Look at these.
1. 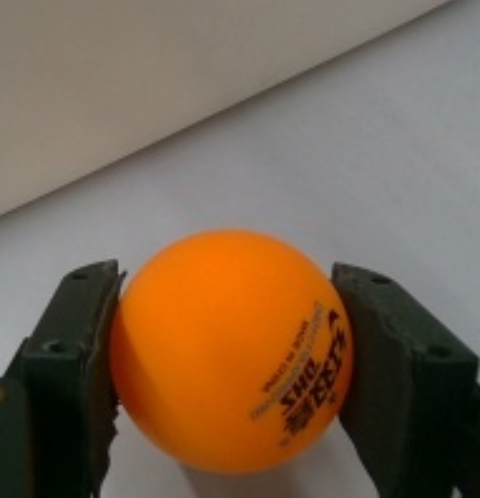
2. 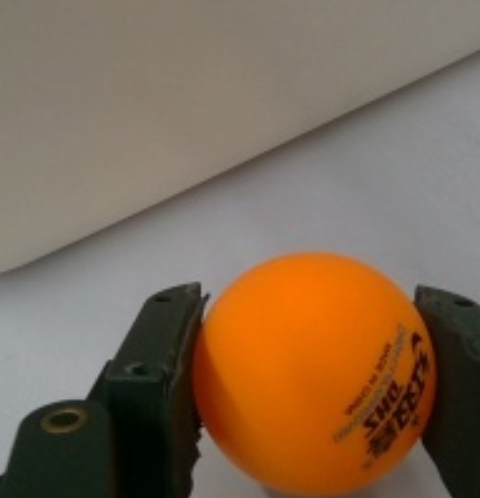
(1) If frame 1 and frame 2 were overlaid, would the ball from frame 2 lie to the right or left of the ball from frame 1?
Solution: Right.
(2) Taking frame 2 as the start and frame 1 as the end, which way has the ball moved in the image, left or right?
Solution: Left.
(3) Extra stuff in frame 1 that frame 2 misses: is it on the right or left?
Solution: Right.
